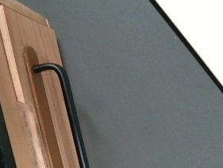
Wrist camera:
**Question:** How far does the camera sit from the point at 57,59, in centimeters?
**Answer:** 42 cm.

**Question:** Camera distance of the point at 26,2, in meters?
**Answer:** 0.45 m.

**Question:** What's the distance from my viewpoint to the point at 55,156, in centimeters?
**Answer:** 32 cm.

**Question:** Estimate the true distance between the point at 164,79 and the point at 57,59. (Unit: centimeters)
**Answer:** 15 cm.

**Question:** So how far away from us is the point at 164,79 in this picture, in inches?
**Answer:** 17 in.

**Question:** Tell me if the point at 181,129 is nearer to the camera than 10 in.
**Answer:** No.

